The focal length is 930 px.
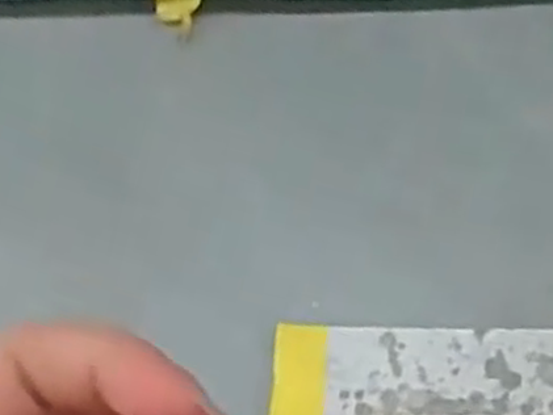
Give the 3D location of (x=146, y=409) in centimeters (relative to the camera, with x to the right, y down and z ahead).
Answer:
(-2.6, 4.1, 18.8)

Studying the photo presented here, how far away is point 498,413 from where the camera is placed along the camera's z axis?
24.9 centimetres

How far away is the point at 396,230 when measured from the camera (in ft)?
0.93

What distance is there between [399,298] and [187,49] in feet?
0.36

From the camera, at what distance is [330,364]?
0.26 m

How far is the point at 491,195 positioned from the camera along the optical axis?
0.28 metres

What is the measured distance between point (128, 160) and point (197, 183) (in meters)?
0.02

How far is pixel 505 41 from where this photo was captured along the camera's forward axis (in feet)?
1.00

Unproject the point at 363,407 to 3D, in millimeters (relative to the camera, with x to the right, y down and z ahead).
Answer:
(24, 55, 252)

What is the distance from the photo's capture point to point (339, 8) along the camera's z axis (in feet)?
1.03

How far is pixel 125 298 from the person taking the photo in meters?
0.28

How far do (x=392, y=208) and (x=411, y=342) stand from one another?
0.05 metres

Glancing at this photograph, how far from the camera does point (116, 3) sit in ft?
1.04

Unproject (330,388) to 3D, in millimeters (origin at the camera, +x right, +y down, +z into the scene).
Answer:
(15, 50, 254)

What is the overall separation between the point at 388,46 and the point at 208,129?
65 mm

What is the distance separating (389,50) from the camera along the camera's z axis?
1.003ft

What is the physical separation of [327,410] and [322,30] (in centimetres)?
12.9
